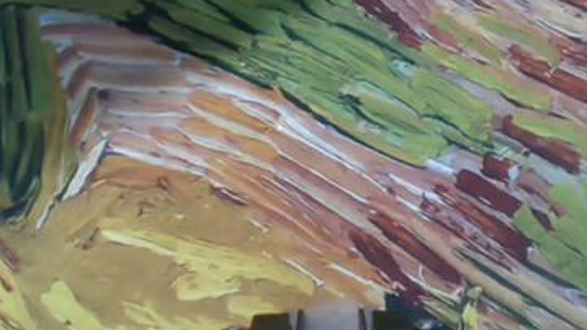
**Question:** Determine the distance from the spot at pixel (146,18) to the painted cloth at (355,111). Measure in mm. Format: JSON
**Answer:** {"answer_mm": 111}

**Question:** More than 160mm between the camera and the painted cloth at (355,111)? Format: JSON
**Answer:** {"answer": true}

**Question:** Checking: how far is the spot at pixel (48,157) from my camera right now? Measure in mm. Format: JSON
**Answer:** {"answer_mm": 371}

